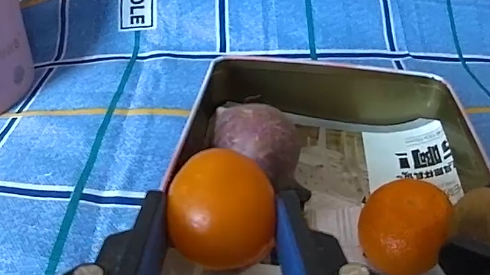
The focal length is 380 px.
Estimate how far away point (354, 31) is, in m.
0.33
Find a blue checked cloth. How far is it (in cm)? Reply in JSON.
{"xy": [15, 220], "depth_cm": 18.0}
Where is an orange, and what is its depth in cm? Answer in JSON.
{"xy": [221, 198], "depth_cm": 10.8}
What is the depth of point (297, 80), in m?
0.23
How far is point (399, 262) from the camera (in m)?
0.14
